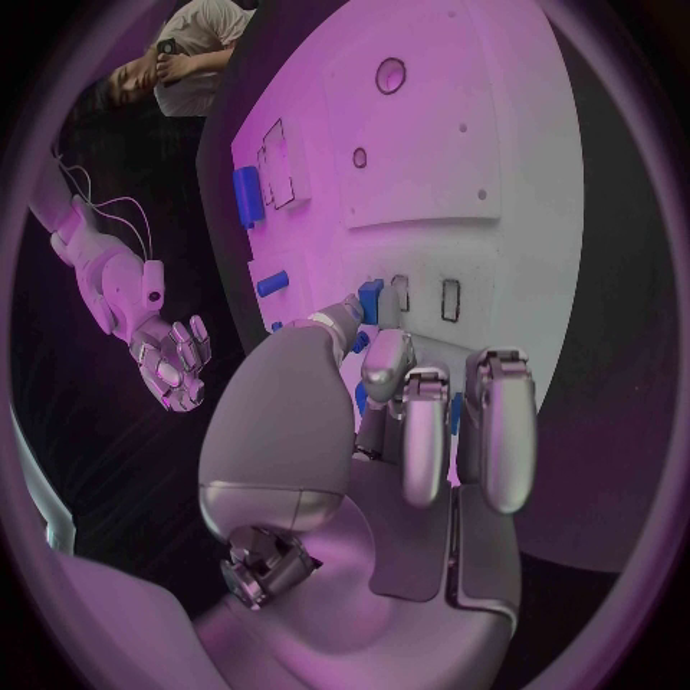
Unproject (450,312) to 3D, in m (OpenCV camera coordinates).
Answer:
(0.066, -0.017, 0.118)

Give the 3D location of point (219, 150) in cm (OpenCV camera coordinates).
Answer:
(-24.6, -29.6, 25.0)

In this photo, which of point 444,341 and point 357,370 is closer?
point 444,341

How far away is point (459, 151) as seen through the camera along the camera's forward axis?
0.076 m

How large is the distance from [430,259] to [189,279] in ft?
2.654

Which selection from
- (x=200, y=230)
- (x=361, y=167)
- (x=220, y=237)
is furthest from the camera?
(x=200, y=230)

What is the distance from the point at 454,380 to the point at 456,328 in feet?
0.130

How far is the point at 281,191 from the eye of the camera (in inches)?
6.32

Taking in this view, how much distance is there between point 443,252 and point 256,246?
0.268 meters

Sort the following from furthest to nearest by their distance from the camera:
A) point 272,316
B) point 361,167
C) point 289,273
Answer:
point 272,316 > point 289,273 > point 361,167

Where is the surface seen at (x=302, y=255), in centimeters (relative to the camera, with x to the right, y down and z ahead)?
(-5.0, -7.8, 20.0)

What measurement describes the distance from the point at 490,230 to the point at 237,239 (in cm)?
39.0

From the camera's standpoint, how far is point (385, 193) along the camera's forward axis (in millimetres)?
113

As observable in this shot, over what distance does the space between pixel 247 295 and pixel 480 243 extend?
419mm

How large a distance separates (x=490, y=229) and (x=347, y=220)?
10.2cm

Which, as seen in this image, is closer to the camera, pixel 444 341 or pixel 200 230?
pixel 444 341

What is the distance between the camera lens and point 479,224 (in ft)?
0.294

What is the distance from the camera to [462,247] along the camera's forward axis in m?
0.100

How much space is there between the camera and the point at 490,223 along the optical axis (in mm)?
85

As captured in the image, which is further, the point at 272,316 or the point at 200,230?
the point at 200,230

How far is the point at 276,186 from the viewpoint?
6.41 inches

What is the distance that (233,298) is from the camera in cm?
47.8

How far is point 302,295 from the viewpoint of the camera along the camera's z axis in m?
0.216
